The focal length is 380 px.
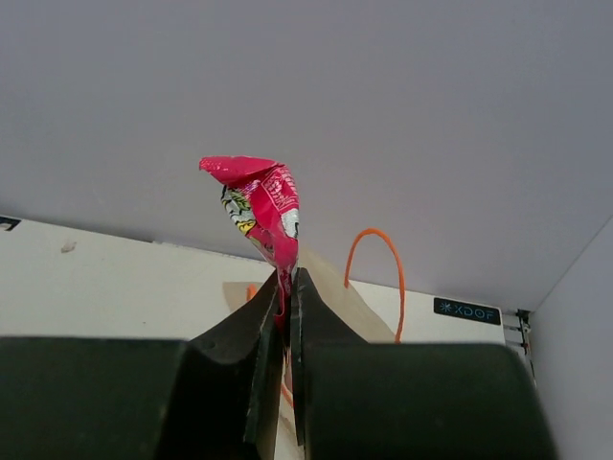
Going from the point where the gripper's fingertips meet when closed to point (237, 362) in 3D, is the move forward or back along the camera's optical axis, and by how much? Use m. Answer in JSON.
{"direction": "back", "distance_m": 0.108}

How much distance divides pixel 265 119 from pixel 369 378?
50.5 cm

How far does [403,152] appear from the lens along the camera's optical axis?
19.36 inches

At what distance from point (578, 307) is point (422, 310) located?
224 millimetres

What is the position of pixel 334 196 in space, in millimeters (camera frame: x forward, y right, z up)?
(575, 43, 59)

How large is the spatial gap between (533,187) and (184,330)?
0.566 meters

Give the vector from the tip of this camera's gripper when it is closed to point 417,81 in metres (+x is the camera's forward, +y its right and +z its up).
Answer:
(0.273, 0.131, 0.191)

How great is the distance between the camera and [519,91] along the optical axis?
1.321 feet

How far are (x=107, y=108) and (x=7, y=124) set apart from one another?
22.1 centimetres

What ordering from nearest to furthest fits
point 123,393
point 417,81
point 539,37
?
1. point 123,393
2. point 539,37
3. point 417,81

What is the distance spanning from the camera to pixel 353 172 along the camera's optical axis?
0.532m

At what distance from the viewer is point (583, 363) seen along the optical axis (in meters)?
0.481

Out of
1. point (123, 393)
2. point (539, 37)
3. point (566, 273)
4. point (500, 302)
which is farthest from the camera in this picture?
point (500, 302)

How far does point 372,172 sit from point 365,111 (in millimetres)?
93

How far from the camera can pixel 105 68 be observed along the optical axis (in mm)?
505

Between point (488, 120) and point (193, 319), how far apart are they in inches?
21.06

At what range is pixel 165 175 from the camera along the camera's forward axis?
2.063 feet

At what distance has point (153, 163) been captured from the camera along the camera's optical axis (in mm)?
614

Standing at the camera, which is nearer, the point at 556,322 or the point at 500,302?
the point at 556,322

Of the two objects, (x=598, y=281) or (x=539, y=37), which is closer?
(x=539, y=37)

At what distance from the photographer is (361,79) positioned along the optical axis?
0.435m

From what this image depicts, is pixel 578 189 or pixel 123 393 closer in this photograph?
pixel 123 393

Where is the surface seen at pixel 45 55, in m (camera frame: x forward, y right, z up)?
(0.511, -0.360, 0.249)

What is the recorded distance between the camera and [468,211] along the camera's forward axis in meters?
0.531

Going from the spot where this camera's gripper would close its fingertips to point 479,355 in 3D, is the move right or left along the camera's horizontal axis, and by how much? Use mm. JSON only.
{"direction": "right", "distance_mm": 22}

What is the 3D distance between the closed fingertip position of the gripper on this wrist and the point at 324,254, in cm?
52.9

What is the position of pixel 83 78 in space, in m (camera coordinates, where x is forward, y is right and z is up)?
(0.524, -0.315, 0.223)
